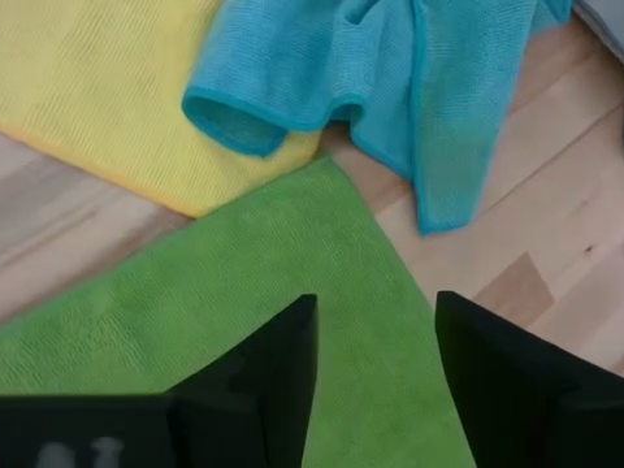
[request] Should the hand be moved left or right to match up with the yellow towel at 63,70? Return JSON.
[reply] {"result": "left"}
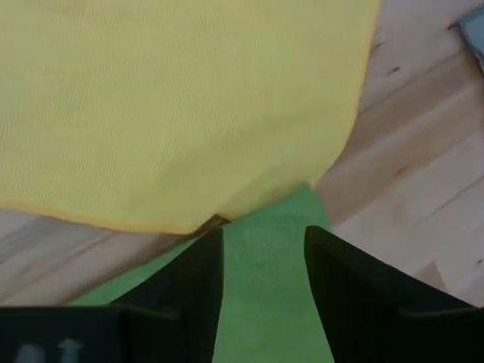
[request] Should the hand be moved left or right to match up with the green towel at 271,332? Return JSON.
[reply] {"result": "right"}
